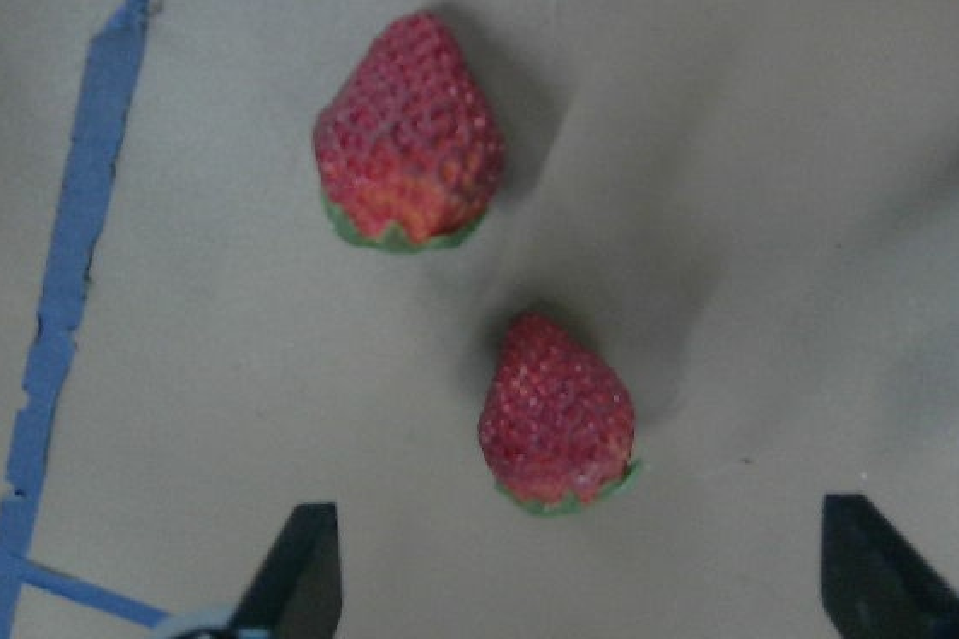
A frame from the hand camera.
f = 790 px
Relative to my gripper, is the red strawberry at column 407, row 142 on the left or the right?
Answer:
left
